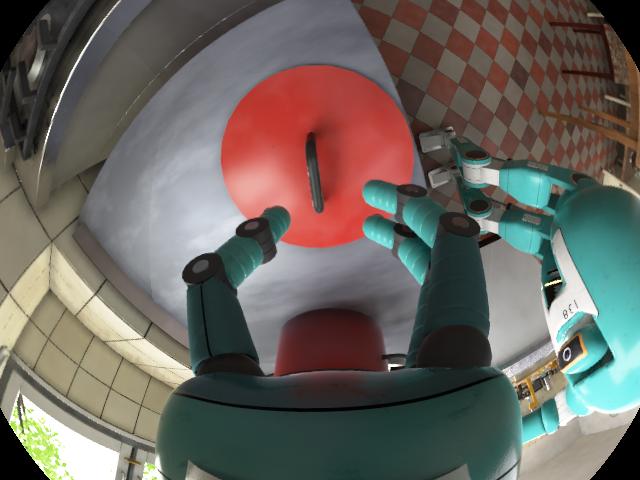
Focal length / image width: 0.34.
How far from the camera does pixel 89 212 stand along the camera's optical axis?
24.9cm

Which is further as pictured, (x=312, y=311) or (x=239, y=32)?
(x=312, y=311)

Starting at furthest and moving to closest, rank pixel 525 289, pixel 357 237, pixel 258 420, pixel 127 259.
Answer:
pixel 525 289, pixel 127 259, pixel 357 237, pixel 258 420

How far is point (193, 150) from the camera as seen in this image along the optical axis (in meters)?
0.209

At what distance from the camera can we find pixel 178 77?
15.6cm

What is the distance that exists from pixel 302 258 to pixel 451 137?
33.25 inches

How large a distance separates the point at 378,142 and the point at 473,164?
537 mm

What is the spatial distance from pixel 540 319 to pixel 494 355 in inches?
13.08

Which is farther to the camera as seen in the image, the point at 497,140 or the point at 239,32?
the point at 497,140

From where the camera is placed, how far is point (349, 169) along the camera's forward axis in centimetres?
20.9

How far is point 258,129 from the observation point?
0.619 ft

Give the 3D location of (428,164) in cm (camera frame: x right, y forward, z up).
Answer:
(55.3, 97.1, 38.5)

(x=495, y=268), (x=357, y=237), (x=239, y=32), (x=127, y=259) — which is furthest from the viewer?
(x=495, y=268)

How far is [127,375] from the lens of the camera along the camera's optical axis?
50.2 centimetres

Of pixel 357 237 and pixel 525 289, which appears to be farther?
pixel 525 289

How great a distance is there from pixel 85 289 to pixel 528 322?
5.395 feet

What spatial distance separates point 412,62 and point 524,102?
77.0 centimetres

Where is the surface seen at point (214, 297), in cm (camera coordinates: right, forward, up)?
(-3.6, 6.8, -2.0)

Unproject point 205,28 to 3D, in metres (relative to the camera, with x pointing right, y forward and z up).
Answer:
(-0.171, 0.181, 0.315)

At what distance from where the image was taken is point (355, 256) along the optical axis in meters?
0.297

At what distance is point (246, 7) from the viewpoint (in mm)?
177

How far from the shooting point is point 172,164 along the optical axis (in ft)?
0.712

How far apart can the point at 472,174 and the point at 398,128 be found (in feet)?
1.767
